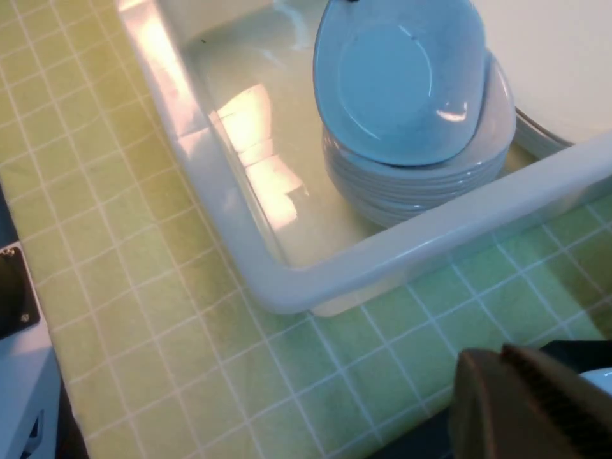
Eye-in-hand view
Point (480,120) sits 0.397 m from the camera.
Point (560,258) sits 0.450 m from the camera.
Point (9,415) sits 0.475 m from the camera.
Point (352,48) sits 0.406 m from the camera.
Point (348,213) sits 0.486 m from the camera.
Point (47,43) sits 0.621 m from the camera.
